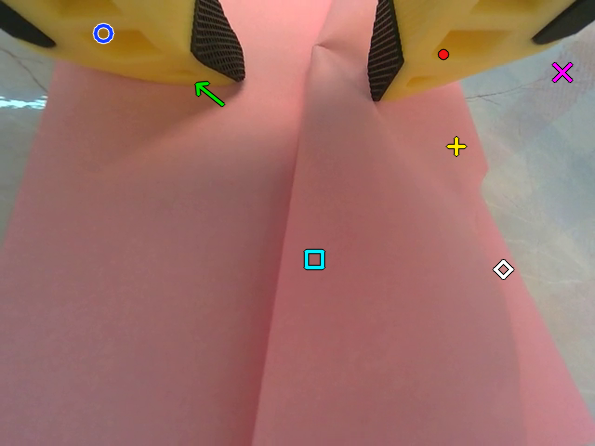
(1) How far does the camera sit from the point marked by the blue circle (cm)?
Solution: It's 6 cm away.
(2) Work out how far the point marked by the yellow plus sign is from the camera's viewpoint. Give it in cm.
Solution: The depth is 8 cm.
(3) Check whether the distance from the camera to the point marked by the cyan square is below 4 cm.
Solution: No
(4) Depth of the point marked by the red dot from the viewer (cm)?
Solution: That's 7 cm.
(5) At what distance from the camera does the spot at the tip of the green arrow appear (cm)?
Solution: Around 8 cm.
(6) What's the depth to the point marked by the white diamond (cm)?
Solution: Roughly 7 cm from the viewpoint.
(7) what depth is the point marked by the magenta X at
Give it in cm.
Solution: The camera is 13 cm from the point marked by the magenta X.
